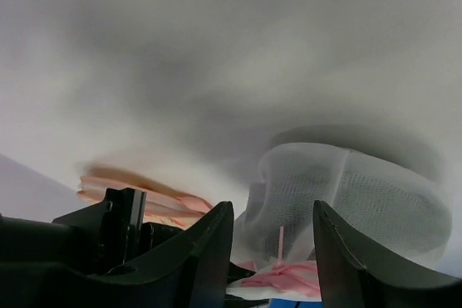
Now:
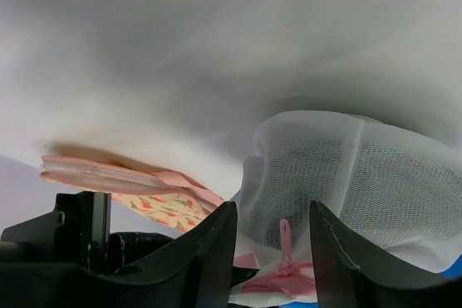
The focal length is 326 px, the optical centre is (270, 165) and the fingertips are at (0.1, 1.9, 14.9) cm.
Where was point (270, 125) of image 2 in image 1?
[272, 154]
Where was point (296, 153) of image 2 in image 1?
[292, 176]
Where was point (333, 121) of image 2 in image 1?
[324, 151]
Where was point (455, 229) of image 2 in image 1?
[425, 247]
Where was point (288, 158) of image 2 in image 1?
[286, 180]
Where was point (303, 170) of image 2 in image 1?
[297, 190]
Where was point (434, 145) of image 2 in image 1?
[409, 174]
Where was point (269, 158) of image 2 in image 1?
[270, 181]
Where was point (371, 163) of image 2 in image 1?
[353, 186]
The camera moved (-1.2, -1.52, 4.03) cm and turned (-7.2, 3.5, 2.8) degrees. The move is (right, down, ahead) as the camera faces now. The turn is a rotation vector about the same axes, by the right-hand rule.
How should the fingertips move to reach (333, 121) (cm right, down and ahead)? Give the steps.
Same point in image 1: (324, 151)
Lens distortion: small
Without the rotation = (324, 151) rotated by (7.2, -3.5, -2.8) degrees = (303, 108)
Disparity in x = 303 - 333 = -30 px
Pixels from centre = 303 - 270 = 33 px
Depth = (focal length · move right - pixels from centre · move ahead) / disparity = (326 · (-1.2) - 33 · 4.03) / (-30) = (-391.2 - 132.99) / (-30) = -524.19 / (-30) = 17.5 cm
Right of the camera = (x - centre x) · depth / focal length = (333 - 270) · 17.5 / 326 = 3.4 cm
Down from the camera = (y - centre y) · depth / focal length = (121 - 165) · 17.5 / 326 = -2.4 cm
From the fingertips = (right, down, depth) - fingertips = (3.4, -2.4, 17.5) - (0.1, 1.9, 14.9) = (3.3, -4.3, 2.6) cm
Would closing now pinch that exact spot? no
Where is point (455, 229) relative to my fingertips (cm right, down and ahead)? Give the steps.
Same point in image 1: (425, 247)
Lens distortion: small
Without the rotation = (425, 247) rotated by (7.2, -3.5, -2.8) degrees = (401, 196)
Disparity in x = 401 - 455 = -54 px
Pixels from centre = 401 - 270 = 131 px
Depth = (focal length · move right - pixels from centre · move ahead) / disparity = (326 · (-1.2) - 131 · 4.03) / (-54) = (-391.2 - 527.93) / (-54) = -919.13 / (-54) = 17.0 cm
Right of the camera ≈ 9.8 cm
Down from the camera ≈ 3.4 cm
From the fingertips = (right, down, depth) - fingertips = (9.8, 3.4, 17.0) - (0.1, 1.9, 14.9) = (9.7, 1.5, 2.1) cm
Would closing now pinch that exact spot? no
